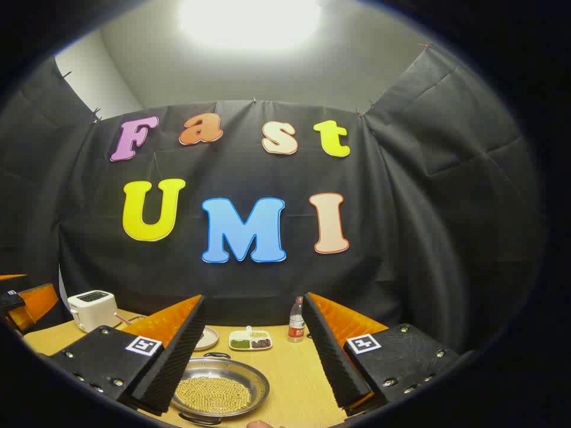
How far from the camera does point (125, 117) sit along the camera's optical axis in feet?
2.506

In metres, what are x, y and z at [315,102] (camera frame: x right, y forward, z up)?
(0.512, 2.331, 1.815)

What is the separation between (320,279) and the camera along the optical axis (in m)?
0.792

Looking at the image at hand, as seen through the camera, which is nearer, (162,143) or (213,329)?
(213,329)

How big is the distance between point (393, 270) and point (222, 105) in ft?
4.472

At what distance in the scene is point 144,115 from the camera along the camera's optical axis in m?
0.817

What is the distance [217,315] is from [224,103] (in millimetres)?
1284

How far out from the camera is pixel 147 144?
78.0 cm

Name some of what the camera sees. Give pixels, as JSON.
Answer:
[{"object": "pot", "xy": [218, 389]}, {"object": "table", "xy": [298, 380]}]

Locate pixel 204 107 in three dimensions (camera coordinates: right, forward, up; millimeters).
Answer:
(-447, 909, 737)

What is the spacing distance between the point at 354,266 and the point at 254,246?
47.3cm

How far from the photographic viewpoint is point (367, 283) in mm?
821

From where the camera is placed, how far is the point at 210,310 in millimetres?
674

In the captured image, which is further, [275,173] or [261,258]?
[275,173]

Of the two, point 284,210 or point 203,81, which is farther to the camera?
point 203,81

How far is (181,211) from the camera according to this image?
741 millimetres

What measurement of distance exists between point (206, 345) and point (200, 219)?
1.897 ft

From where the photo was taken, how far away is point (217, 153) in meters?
0.846
